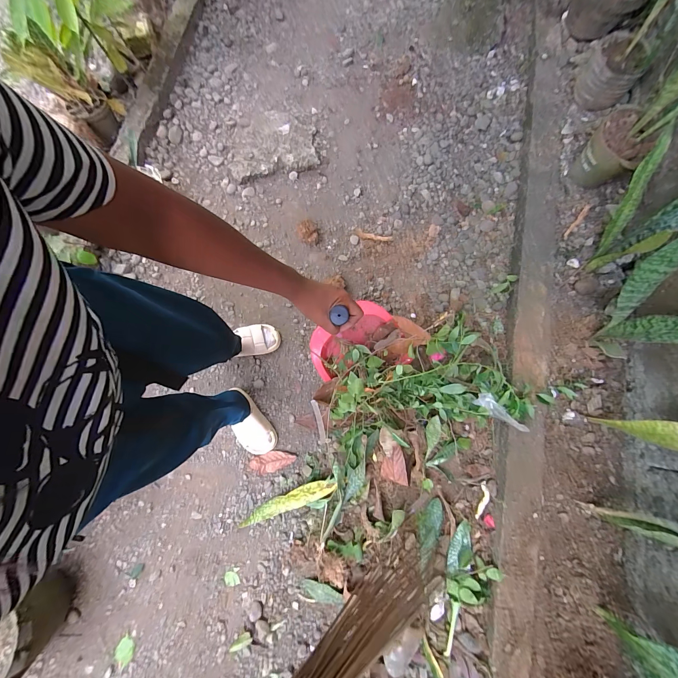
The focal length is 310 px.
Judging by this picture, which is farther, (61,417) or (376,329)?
(376,329)

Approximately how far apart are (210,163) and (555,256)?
1.336 metres

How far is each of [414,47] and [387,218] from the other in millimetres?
805

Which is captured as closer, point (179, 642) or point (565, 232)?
point (179, 642)

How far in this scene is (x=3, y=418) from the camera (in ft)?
0.608

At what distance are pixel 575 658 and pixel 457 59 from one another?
2.066 meters

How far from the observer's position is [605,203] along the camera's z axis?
1.068m

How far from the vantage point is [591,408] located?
0.917 m

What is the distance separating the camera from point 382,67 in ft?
4.236

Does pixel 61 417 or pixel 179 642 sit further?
pixel 179 642

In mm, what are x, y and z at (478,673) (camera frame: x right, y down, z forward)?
(367, 878, 803)

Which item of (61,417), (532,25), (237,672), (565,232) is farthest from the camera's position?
(532,25)

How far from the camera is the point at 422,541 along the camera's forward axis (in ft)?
2.957

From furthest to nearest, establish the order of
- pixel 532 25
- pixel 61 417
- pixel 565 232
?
pixel 532 25, pixel 565 232, pixel 61 417

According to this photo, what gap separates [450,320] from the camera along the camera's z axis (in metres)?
1.042

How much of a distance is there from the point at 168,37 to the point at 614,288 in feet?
6.474

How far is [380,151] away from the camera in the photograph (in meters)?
1.236

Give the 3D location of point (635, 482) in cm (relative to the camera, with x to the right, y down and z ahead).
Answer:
(81.5, 39.5, 84.1)

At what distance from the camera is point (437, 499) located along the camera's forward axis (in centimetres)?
93.7

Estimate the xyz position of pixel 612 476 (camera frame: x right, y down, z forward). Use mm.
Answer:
(800, 403, 894)

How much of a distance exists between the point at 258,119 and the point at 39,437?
142.5 centimetres

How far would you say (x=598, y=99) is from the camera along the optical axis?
108.7 centimetres

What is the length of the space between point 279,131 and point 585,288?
1255 millimetres
